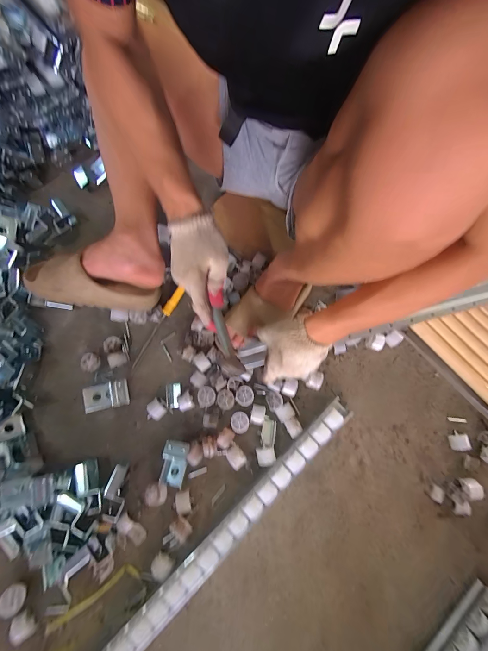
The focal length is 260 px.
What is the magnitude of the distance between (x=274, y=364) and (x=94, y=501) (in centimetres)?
40.3

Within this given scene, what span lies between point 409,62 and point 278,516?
613 millimetres

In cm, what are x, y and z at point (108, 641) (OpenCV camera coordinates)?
(-22.1, 51.5, 42.6)

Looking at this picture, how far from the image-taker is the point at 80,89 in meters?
0.545

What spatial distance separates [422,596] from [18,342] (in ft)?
2.926

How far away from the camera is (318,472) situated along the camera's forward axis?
51.5cm

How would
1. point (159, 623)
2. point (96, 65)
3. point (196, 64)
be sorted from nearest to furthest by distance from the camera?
point (96, 65) < point (159, 623) < point (196, 64)

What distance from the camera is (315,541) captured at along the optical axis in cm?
47.9

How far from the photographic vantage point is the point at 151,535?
0.475 metres

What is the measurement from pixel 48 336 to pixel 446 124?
683 millimetres

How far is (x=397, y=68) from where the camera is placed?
0.143m

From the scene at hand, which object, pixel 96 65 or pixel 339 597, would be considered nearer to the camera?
pixel 96 65

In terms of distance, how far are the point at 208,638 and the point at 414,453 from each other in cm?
49.3

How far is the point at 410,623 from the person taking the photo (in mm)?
454

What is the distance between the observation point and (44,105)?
20.59 inches

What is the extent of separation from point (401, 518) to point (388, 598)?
130 mm

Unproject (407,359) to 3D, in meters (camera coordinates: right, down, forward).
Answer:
(0.356, 0.075, 0.569)

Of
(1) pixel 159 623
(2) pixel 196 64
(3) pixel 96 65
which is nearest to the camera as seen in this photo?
(3) pixel 96 65

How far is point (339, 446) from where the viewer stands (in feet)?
1.729

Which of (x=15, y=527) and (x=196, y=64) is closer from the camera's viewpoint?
(x=15, y=527)

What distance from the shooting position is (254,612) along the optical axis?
1.479 feet

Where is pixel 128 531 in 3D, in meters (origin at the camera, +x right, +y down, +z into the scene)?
(-0.211, 0.375, 0.476)

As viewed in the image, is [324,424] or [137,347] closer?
[324,424]
